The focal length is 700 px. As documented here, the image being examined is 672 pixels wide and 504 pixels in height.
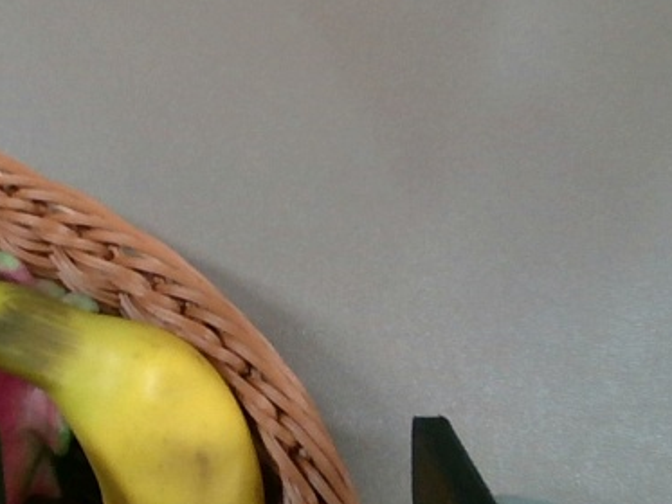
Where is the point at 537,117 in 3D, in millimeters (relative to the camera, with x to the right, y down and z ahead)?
(74, -50, 265)

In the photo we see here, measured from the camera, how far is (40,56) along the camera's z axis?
26.2cm

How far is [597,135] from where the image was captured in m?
0.265

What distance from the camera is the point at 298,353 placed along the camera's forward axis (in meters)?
0.247

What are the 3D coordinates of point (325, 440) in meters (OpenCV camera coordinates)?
(-0.003, 0.046, 0.179)

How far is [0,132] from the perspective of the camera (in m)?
0.256

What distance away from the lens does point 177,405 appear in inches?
6.43

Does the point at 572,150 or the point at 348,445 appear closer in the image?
the point at 348,445

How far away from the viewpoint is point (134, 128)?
25.8 cm

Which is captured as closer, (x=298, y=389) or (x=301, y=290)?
(x=298, y=389)

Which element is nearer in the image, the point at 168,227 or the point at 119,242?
the point at 119,242

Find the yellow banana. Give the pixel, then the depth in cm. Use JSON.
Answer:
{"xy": [154, 456], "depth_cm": 16.1}

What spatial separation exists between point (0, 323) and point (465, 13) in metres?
0.203

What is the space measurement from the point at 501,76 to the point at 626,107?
46 mm

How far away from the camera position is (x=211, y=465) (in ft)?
0.542

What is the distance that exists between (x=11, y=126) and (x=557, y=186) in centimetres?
20.7

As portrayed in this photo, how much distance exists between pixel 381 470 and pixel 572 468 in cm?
6.2

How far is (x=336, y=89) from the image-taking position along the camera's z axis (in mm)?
264
